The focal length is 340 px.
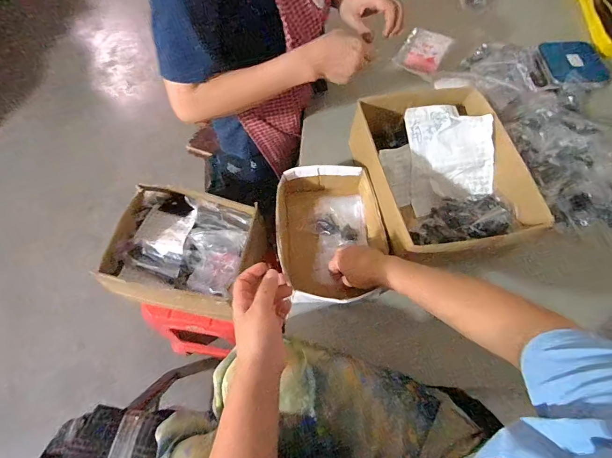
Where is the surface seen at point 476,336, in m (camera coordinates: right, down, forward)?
(0.219, 0.138, 0.432)

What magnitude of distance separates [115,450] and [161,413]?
10.5 centimetres

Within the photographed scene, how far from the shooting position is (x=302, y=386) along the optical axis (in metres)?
0.442

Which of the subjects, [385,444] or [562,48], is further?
[562,48]

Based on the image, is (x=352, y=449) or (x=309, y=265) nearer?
(x=352, y=449)

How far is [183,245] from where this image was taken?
0.793 metres

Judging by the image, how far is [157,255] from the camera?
0.760m

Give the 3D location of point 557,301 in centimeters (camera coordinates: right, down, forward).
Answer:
(53.1, 15.3, 71.4)

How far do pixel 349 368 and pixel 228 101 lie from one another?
0.481 m

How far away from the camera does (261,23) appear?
58.2 cm

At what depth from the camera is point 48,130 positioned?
6.462ft

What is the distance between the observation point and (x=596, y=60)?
2.801 ft

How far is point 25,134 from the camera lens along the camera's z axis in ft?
6.516

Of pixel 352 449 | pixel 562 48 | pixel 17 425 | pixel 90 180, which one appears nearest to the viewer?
pixel 352 449

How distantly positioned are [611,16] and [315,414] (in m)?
1.228

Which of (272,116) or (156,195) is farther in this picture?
(156,195)

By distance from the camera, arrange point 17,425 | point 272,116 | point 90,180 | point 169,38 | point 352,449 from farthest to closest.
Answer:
point 90,180 > point 17,425 > point 272,116 > point 169,38 > point 352,449

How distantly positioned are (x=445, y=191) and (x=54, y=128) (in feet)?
7.284

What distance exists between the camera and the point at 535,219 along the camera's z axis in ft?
1.923

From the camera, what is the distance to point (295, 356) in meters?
0.461

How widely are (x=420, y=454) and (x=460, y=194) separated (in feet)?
1.524

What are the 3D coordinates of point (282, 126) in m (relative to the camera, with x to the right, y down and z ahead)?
(-0.054, -0.235, 0.772)

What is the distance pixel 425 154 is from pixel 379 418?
0.466 m
